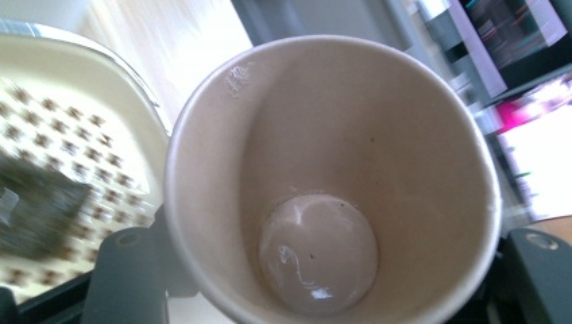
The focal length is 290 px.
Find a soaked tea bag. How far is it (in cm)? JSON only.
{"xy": [42, 199], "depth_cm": 13.5}
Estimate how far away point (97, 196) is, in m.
0.15
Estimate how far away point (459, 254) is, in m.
0.07
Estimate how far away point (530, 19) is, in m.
1.51
